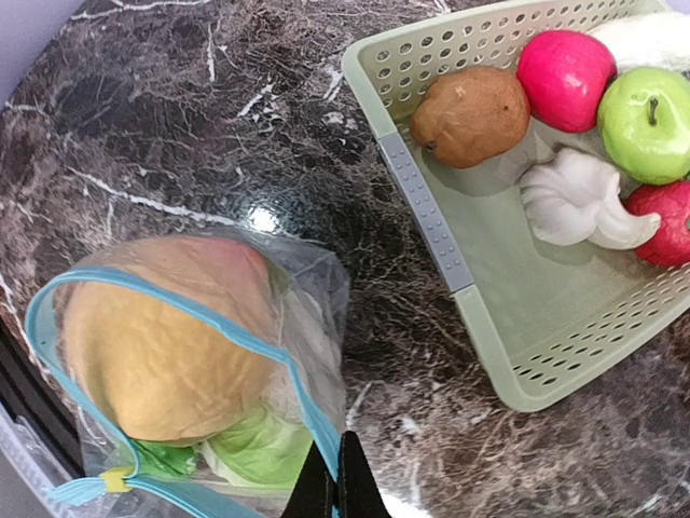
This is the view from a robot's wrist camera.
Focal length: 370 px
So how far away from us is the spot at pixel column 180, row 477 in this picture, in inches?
It's 4 in away.
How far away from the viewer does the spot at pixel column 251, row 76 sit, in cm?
29 cm.
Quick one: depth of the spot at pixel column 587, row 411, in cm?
20 cm, roughly.
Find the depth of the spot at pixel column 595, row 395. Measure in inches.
8 in from the camera.
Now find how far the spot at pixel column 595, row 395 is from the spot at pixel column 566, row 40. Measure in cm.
The distance is about 24 cm.
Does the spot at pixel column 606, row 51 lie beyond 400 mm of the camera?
Nope
